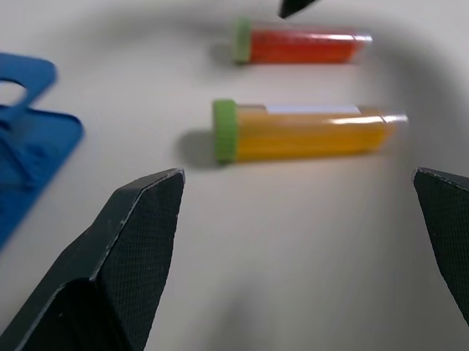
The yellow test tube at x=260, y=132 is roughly 0.031 metres across.
